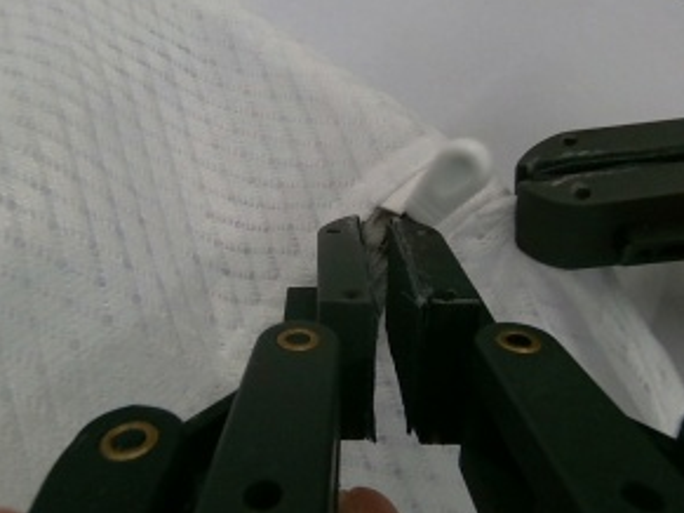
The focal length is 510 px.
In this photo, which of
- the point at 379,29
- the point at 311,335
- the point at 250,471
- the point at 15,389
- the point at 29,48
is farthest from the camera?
the point at 379,29

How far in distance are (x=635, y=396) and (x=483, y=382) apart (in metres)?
0.100

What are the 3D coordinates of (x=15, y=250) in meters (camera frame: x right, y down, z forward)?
(-0.074, -0.001, 0.112)

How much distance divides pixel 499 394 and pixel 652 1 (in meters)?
0.310

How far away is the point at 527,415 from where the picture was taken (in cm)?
5.6

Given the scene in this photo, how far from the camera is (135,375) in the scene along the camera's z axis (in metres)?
0.100

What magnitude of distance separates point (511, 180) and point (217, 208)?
0.345 feet

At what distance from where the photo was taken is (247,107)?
0.509 ft

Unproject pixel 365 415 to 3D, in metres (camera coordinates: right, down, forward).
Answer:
(0.004, 0.024, 0.078)

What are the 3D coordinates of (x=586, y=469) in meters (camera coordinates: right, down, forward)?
(0.023, 0.020, 0.049)

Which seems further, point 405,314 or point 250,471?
point 405,314

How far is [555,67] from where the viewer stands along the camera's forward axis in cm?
22.1

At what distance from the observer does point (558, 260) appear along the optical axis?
0.401 feet

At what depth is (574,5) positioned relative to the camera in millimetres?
253

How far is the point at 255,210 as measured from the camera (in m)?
0.129

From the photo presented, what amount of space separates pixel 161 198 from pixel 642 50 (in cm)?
24.7

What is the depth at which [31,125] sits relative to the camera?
12.6cm

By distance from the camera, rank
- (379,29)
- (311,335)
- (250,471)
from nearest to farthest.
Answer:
(250,471) → (311,335) → (379,29)

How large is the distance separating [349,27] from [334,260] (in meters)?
0.129

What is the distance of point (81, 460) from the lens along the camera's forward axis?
55 mm

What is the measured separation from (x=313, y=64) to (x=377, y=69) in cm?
2.6

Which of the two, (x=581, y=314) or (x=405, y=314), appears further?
(x=581, y=314)

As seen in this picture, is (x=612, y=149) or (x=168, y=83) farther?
(x=168, y=83)
